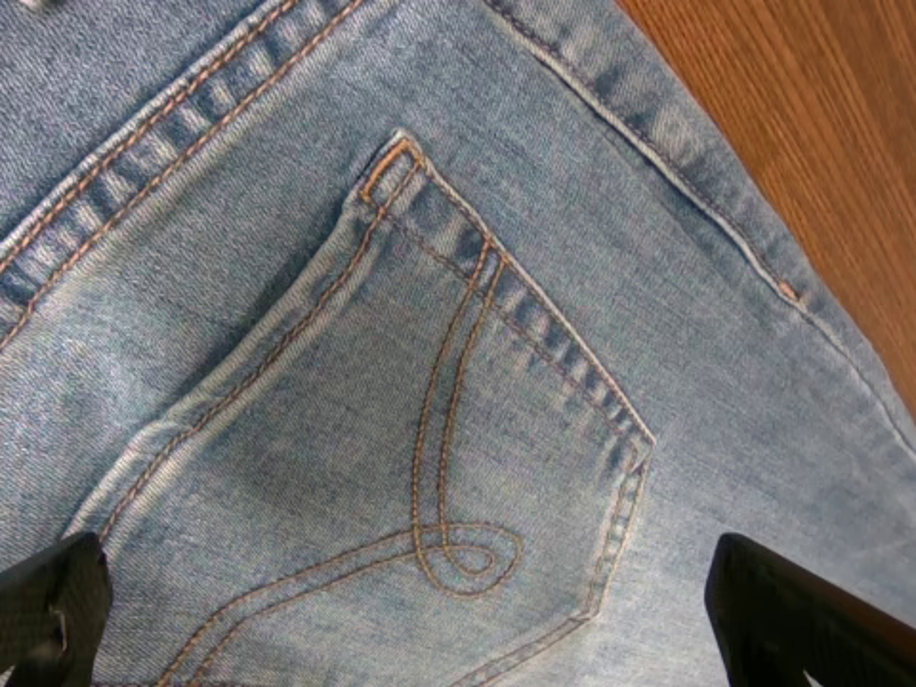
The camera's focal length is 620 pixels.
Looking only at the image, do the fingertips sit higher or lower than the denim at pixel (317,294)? lower
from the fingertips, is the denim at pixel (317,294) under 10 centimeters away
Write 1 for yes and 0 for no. 1
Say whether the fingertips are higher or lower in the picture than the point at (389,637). higher
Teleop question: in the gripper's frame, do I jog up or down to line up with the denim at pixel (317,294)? up
